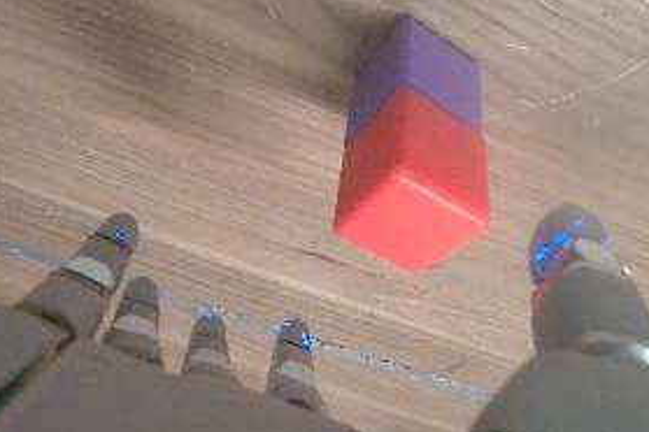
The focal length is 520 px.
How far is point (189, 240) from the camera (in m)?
0.36
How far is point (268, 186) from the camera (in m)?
0.31
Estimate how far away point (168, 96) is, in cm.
26.6
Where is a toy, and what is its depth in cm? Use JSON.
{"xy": [417, 145], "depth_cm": 17.0}
